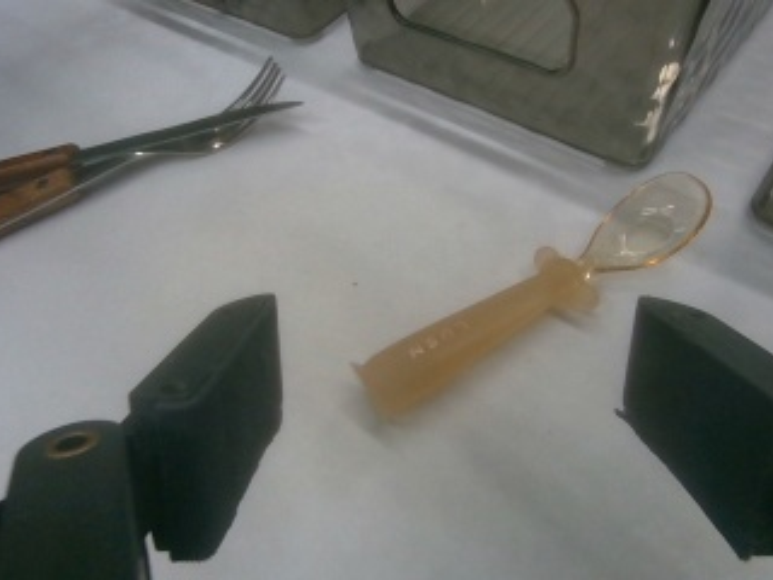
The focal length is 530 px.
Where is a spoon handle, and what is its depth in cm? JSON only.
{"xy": [407, 373], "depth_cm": 15.2}
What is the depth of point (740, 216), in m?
0.184
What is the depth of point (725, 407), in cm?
7.3
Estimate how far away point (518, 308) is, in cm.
16.2
